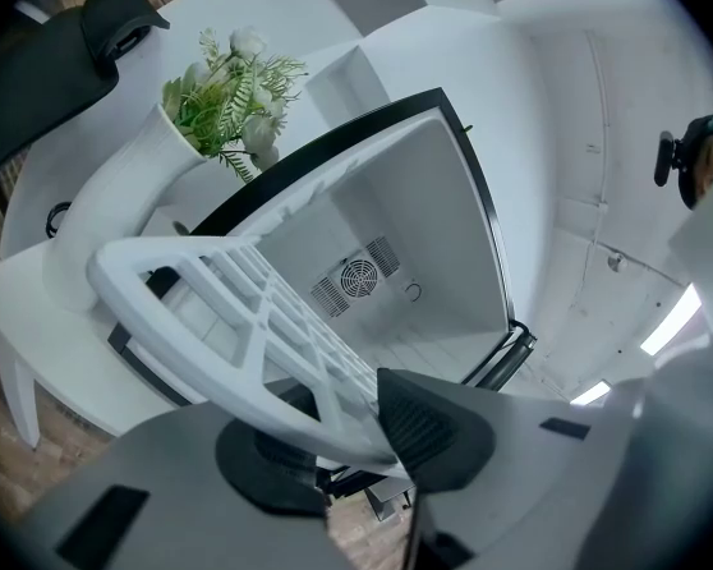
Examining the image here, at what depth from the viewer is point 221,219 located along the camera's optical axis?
0.396ft

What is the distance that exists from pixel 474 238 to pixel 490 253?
0.095 ft

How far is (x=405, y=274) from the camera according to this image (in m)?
0.42

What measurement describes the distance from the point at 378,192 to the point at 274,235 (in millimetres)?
207

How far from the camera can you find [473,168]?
176mm

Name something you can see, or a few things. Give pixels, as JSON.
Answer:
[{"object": "shelf", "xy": [247, 326]}]

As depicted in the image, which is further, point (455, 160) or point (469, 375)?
point (469, 375)

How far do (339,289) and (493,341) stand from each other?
0.31 metres

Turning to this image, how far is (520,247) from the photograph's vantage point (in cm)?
89.6

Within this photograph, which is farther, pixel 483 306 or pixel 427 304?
pixel 427 304

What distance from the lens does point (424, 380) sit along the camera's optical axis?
7.8 cm

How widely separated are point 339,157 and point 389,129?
5.6 cm

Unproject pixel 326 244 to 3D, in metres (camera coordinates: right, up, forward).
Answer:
(-0.056, 0.075, 0.352)

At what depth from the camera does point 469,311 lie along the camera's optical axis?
350mm

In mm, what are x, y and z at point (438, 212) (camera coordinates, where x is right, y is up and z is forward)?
(118, 103, 254)

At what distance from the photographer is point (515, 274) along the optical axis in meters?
0.96

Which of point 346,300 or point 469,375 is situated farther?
point 346,300

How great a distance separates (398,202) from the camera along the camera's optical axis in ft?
1.02
